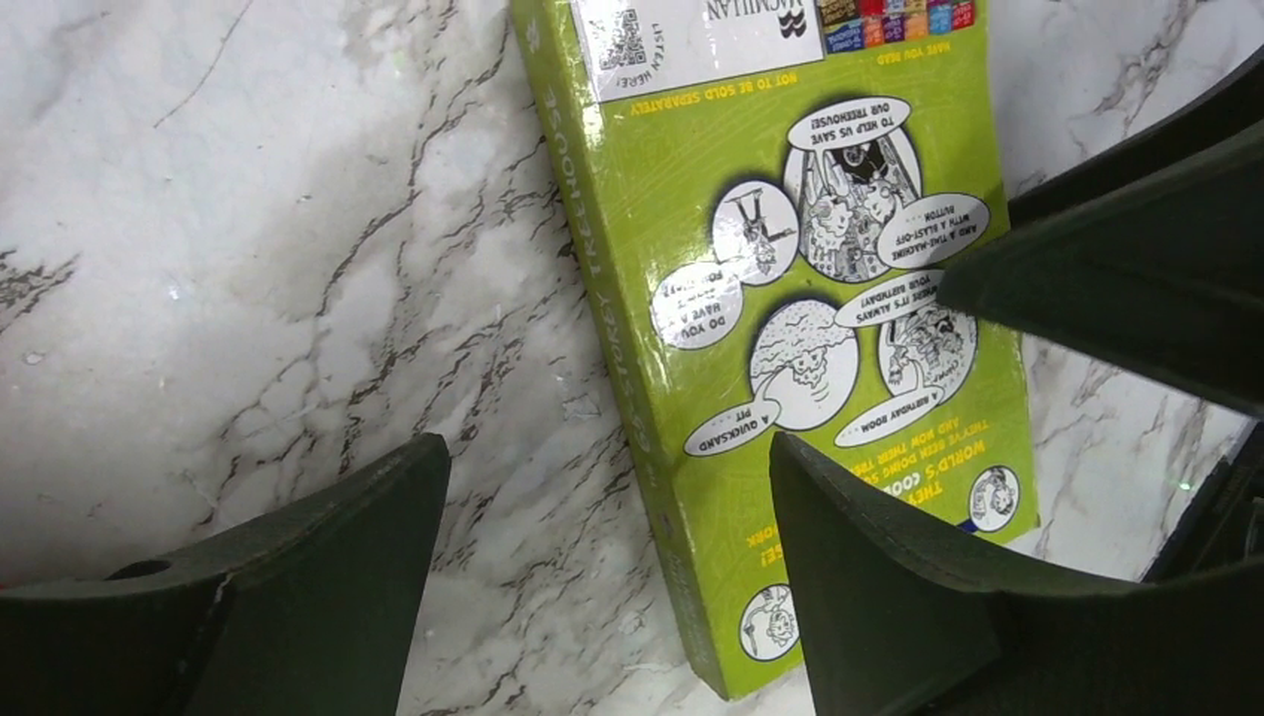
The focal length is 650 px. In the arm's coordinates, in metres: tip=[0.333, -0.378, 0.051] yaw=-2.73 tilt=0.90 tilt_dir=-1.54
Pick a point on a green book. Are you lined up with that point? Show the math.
Green book: at (774, 137)
Going straight down, the gripper lands at: (560, 426)
Error right in the image ≈ 0.048 m
Error up in the image ≈ 0.076 m
Image right, in the arm's axes = (cos(yaw), sin(yaw)) = (cos(-2.73), sin(-2.73)) = (-0.916, -0.400)
Image up, in the arm's axes = (-sin(yaw), cos(yaw)) = (0.400, -0.916)
Move = error right × image right + error up × image up = 0.048 × (-0.916, -0.400) + 0.076 × (0.400, -0.916) = (-0.014, -0.089) m
Goal = tip + move = (0.333, -0.378) + (-0.014, -0.089) = (0.319, -0.467) m
Length of the move = √((-0.014)² + (-0.089)²) = 0.090 m
Lined up (within 0.02 m)? 0.090 ≥ 0.02, so no
